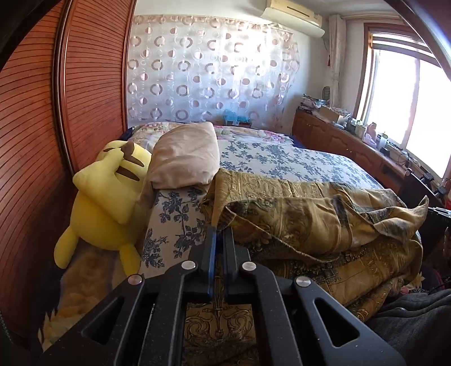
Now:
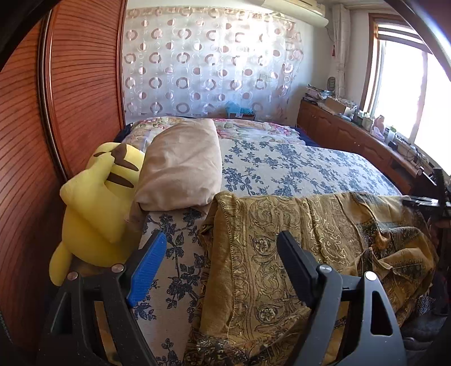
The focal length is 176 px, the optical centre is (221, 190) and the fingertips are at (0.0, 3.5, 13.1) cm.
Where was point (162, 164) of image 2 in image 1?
[170, 154]
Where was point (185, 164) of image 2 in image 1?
[190, 154]
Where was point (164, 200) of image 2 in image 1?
[172, 179]
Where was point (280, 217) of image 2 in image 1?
[266, 186]
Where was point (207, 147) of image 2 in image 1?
[208, 144]
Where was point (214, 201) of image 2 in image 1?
[213, 180]
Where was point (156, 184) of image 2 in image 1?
[166, 168]
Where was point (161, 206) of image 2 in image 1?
[170, 184]
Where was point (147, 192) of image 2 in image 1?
[159, 173]
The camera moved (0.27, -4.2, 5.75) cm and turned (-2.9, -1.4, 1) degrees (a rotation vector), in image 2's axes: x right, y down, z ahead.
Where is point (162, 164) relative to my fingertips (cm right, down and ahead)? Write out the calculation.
Match in image 1: (170, 154)
Lens distortion: small
Without the rotation = (170, 154) rotated by (2.9, 1.4, -1) degrees = (173, 146)
Parallax in y = 146 - 164 = -18 px
Pixels from centre = 146 - 190 = -44 px
Depth = (focal length * move down - pixels from centre * move ahead) / parallax = (176 * (-4.2) - (-44) * 5.75) / (-18) = (-739.2 - (-253)) / (-18) = -486.2 / (-18) = 27.0 cm
Right of the camera ≈ -9.4 cm
Down from the camera ≈ -4.2 cm
From the fingertips = (right, down, depth) - fingertips = (-9.4, -4.2, 27.0) - (0.0, 3.5, 13.1) = (-9.4, -7.7, 13.9) cm
Between the fingers? no
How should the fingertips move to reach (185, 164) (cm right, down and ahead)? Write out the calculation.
Match in image 1: (190, 154)
Lens distortion: small
Without the rotation = (190, 154) rotated by (2.9, 1.4, -1) degrees = (193, 145)
Parallax in y = 145 - 164 = -19 px
Pixels from centre = 145 - 190 = -45 px
Depth = (focal length * move down - pixels from centre * move ahead) / parallax = (176 * (-4.2) - (-45) * 5.75) / (-19) = (-739.2 - (-258.75)) / (-19) = -480.45 / (-19) = 25.3 cm
Right of the camera = (x - centre x) * depth / focal length = (185 - 221) * 25.3 / 176 = -5.2 cm
Down from the camera = (y - centre y) * depth / focal length = (164 - 190) * 25.3 / 176 = -3.7 cm
From the fingertips = (right, down, depth) - fingertips = (-5.2, -3.7, 25.3) - (0.0, 3.5, 13.1) = (-5.2, -7.2, 12.2) cm
Between the fingers? no
